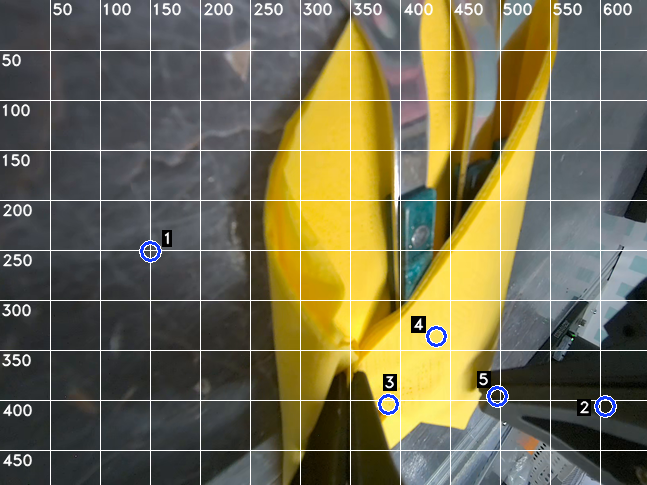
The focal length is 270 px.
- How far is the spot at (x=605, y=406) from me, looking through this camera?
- 9.1 cm
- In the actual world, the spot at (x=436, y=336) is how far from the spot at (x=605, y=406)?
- 6.6 cm
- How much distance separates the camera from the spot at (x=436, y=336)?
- 9.7 cm
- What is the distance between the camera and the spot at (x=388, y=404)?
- 10.4 cm
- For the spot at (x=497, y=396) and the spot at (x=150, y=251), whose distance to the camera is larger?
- The spot at (x=497, y=396)
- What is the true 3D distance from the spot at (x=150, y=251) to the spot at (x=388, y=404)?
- 9.6 cm
